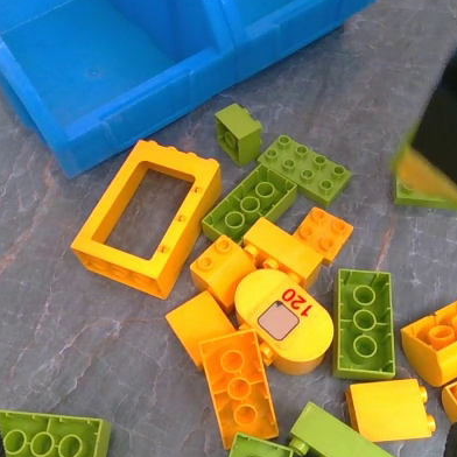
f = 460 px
If the robot grabbed at the view's centre and missed the blue bin @ 97,64, on which side of the blue bin @ 97,64 did that attempt land, right or left? right
Would turning the camera left swing it away from or toward the lime green studded plastic brick @ 57,447? toward
